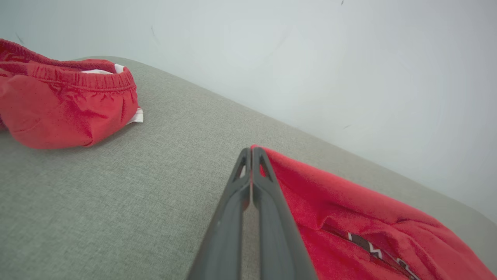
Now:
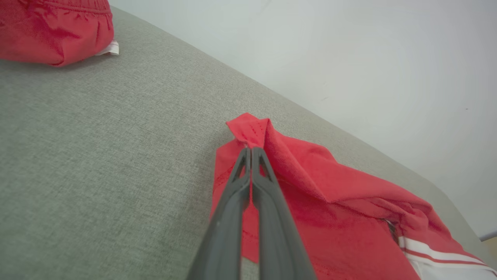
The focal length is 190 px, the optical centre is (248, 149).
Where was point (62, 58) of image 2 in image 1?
[91, 139]
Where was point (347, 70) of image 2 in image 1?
[370, 97]
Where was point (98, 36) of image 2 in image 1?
[123, 112]
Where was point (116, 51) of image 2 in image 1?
[141, 119]
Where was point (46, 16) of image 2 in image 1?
[76, 98]
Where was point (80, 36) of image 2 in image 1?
[106, 116]
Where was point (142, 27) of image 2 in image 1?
[164, 82]
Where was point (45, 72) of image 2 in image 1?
[76, 153]
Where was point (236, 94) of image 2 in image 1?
[255, 144]
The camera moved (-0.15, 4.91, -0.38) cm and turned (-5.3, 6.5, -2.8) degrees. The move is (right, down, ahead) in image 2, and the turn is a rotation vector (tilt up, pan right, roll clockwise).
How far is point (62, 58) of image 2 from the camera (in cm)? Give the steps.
Same point in image 1: (91, 139)
Lens distortion: too large to triangulate
Estimated depth ~ 15.9 cm
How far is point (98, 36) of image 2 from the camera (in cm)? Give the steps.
Same point in image 1: (123, 112)
Lens distortion: too large to triangulate
Estimated depth ~ 18.0 cm
